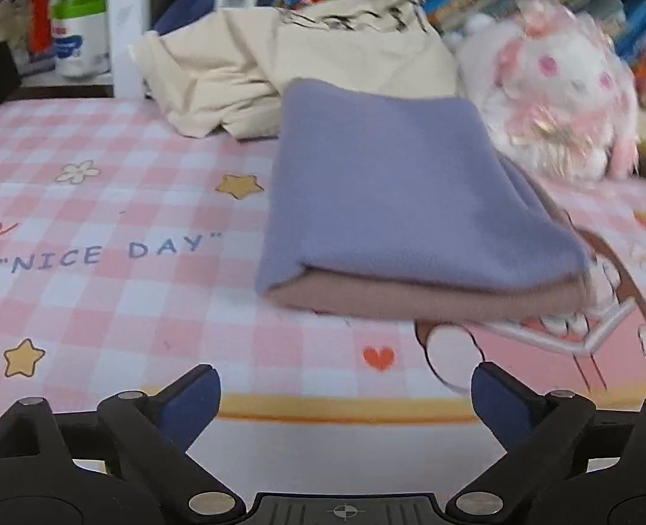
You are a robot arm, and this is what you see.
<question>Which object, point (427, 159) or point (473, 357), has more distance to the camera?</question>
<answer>Looks like point (427, 159).</answer>
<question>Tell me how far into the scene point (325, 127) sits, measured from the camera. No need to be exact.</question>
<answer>The depth is 31cm.</answer>
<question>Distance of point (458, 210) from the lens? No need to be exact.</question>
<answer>I'd estimate 27cm.</answer>
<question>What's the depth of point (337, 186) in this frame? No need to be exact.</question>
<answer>Approximately 26cm.</answer>
